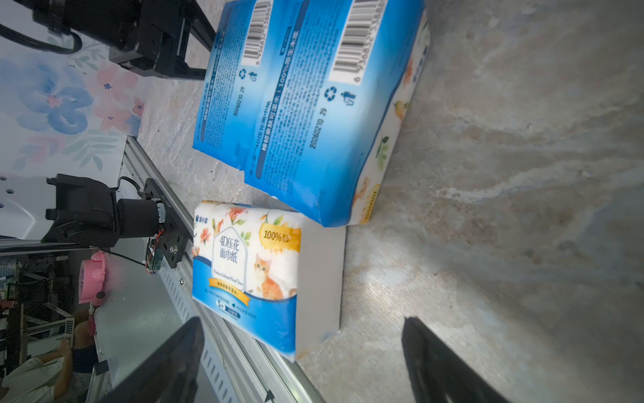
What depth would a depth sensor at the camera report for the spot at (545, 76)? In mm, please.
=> Roughly 130mm
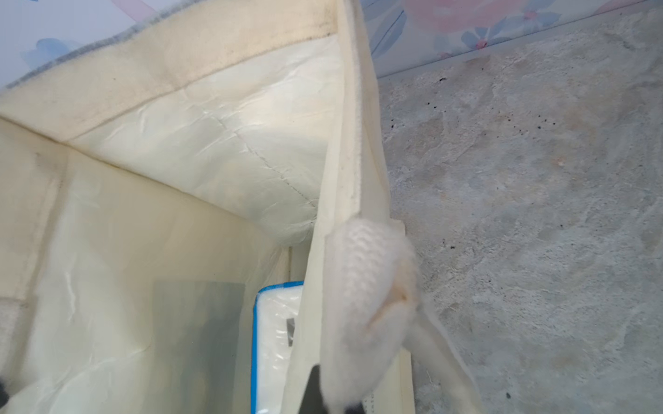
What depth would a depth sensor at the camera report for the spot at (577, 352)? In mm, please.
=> Roughly 266mm
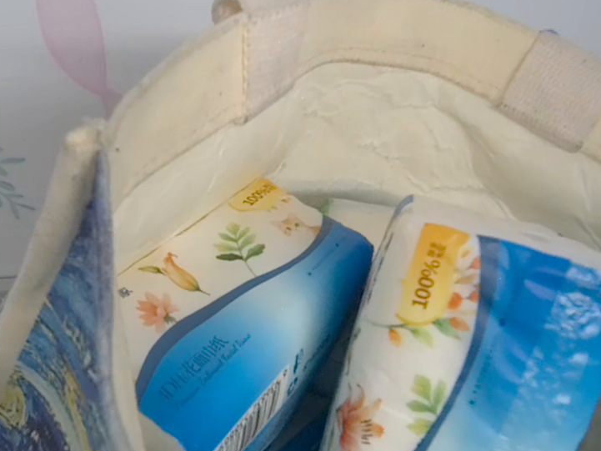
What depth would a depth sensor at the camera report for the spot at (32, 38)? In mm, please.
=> Roughly 325mm
